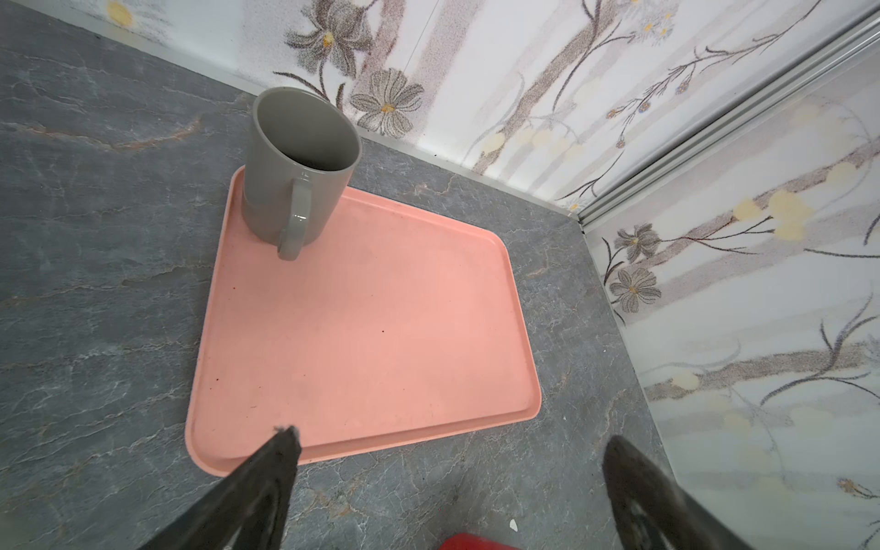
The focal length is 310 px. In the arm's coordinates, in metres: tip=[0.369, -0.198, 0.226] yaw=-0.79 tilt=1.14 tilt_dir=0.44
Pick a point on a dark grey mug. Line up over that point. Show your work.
Dark grey mug: at (299, 166)
Going straight down, the gripper lands at: (286, 470)
Gap right in the picture: about -0.061 m, ignoring height (the point only appears right of the landing spot because of the viewpoint)
Gap up in the picture: about 0.173 m
Picture right, in the arm's axes = (cos(yaw), sin(yaw)) = (cos(-0.79), sin(-0.79)) = (0.704, -0.710)
Picture up, in the arm's axes = (-sin(yaw), cos(yaw)) = (0.710, 0.704)
Move = gap right * picture right + gap up * picture up = -0.061 * (0.704, -0.710) + 0.173 * (0.710, 0.704) = (0.080, 0.165) m
Goal = tip + move = (0.369, -0.198) + (0.080, 0.165) = (0.449, -0.033) m
Distance to move = sqrt(0.080^2 + 0.165^2) = 0.183 m
Lined up to begin with (within 0.02 m)? 0.183 >= 0.02, so no
